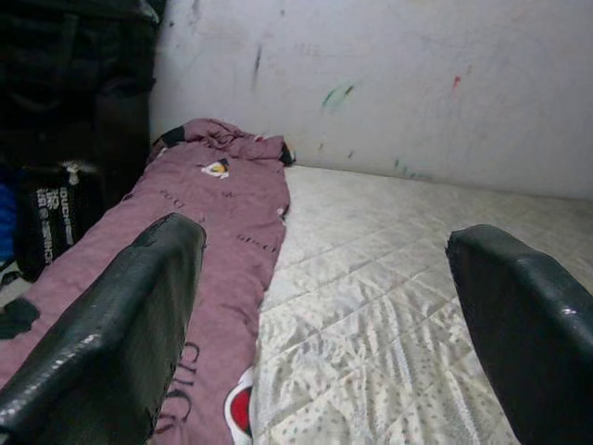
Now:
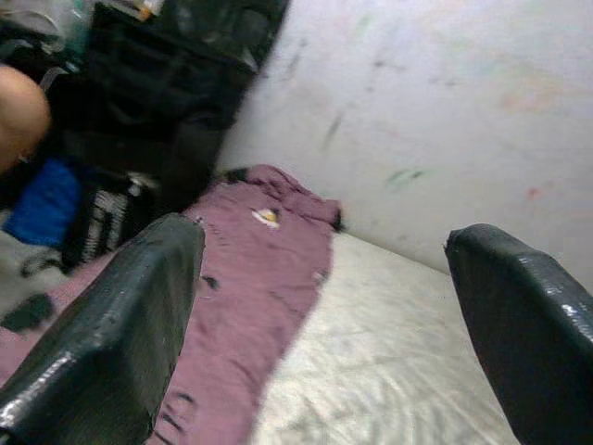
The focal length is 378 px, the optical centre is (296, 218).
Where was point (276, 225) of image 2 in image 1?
[227, 175]
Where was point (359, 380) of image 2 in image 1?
[339, 288]
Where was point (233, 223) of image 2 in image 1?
[185, 184]
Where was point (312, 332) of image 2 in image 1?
[287, 260]
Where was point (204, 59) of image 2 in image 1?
[98, 20]
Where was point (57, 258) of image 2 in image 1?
[16, 268]
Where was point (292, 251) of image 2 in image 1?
[249, 195]
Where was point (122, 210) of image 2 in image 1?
[68, 203]
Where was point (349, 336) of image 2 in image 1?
[322, 254]
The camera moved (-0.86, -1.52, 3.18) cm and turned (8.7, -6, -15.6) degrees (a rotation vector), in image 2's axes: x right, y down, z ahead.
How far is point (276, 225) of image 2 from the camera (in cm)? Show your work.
Match in image 1: (227, 175)
Lens distortion: small
Without the rotation = (227, 175) rotated by (-8.7, 6, 15.6) degrees = (273, 221)
Disparity in y = 221 − 225 = -4 px, too small to triangulate
Depth ≈ 113.7 cm
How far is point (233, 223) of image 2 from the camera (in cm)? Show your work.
Match in image 1: (185, 184)
Lens distortion: small
Without the rotation = (185, 184) rotated by (-8.7, 6, 15.6) degrees = (232, 219)
Disparity in y = 219 − 223 = -4 px, too small to triangulate
Depth ≈ 105.6 cm
